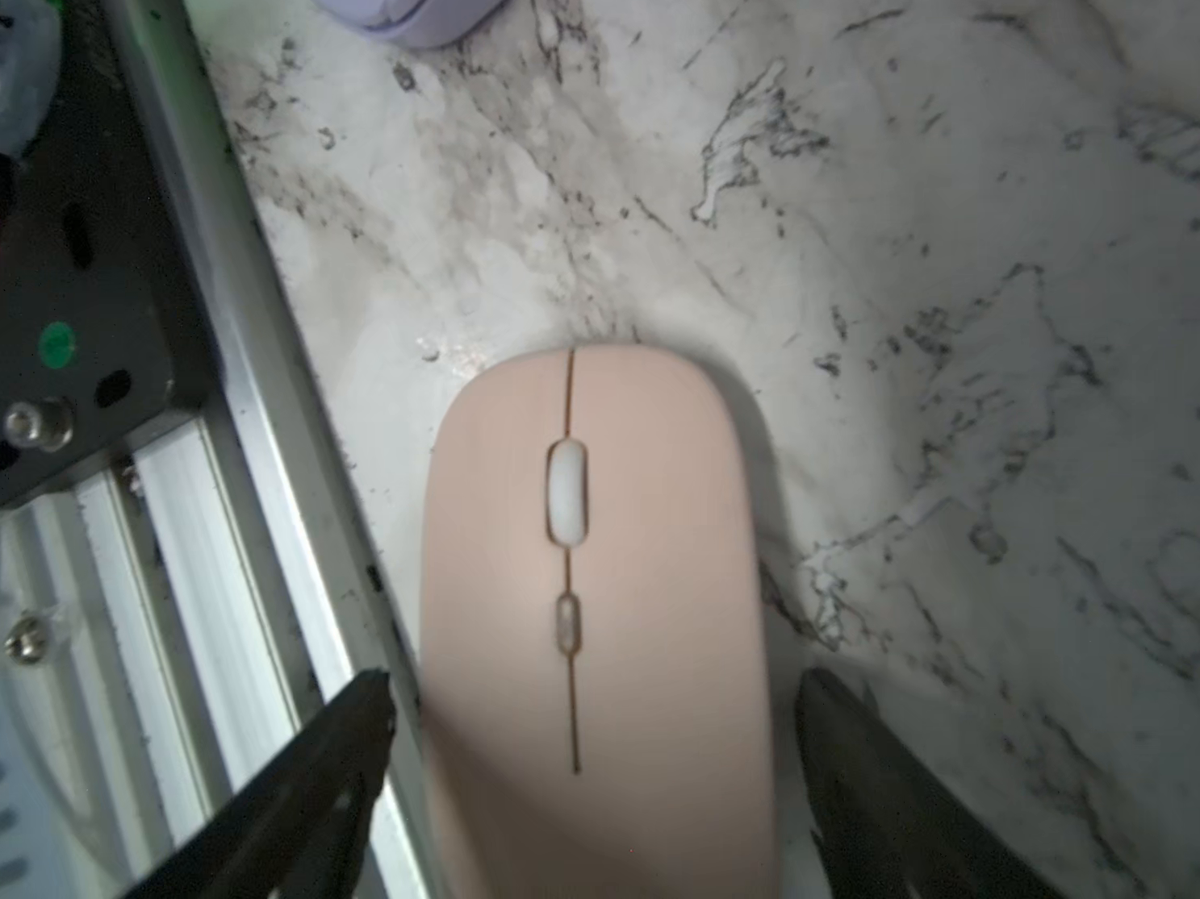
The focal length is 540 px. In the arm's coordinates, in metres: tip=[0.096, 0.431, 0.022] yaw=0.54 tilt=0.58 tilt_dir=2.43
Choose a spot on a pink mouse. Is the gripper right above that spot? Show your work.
Pink mouse: at (595, 569)
Spot straight below the gripper: (605, 718)
Error right in the picture ≈ 0.000 m
Error up in the picture ≈ 0.026 m
Picture right, in the arm's axes = (cos(yaw), sin(yaw)) = (cos(0.54), sin(0.54)) = (0.858, 0.514)
Picture up, in the arm's axes = (-sin(yaw), cos(yaw)) = (-0.514, 0.858)
Move = error right × picture right + error up × picture up = 0.000 × (0.858, 0.514) + 0.026 × (-0.514, 0.858) = (-0.013, 0.022) m
Target = tip + move = (0.096, 0.431) + (-0.013, 0.022) = (0.083, 0.453) m
Length of the move = √((-0.013)² + 0.022²) = 0.026 m
Lined up (within 0.02 m)? 0.026 ≥ 0.02, so no
